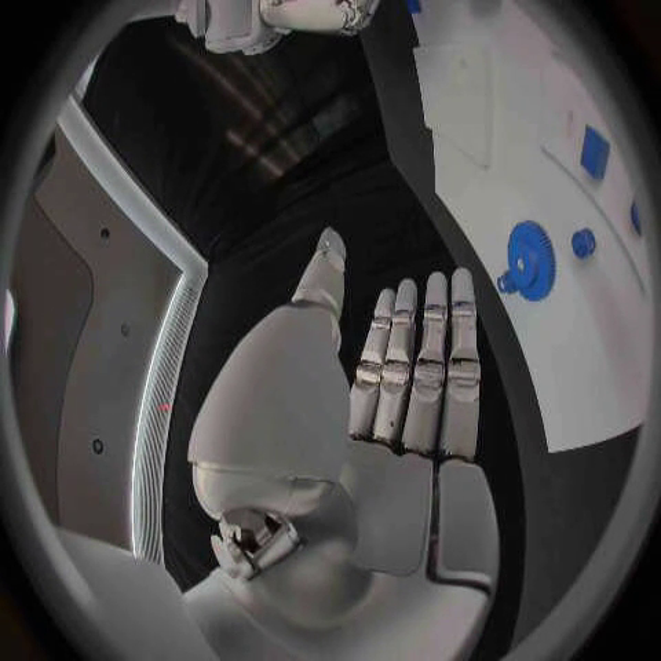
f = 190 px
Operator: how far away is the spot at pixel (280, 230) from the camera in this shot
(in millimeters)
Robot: 1255
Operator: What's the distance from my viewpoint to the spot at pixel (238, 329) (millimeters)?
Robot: 1149
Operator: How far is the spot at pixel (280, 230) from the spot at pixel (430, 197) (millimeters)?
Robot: 1170
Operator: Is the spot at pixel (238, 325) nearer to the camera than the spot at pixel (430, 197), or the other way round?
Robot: spot at pixel (430, 197)
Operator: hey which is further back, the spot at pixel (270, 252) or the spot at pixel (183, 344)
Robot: spot at pixel (183, 344)
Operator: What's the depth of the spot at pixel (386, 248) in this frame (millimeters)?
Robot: 833
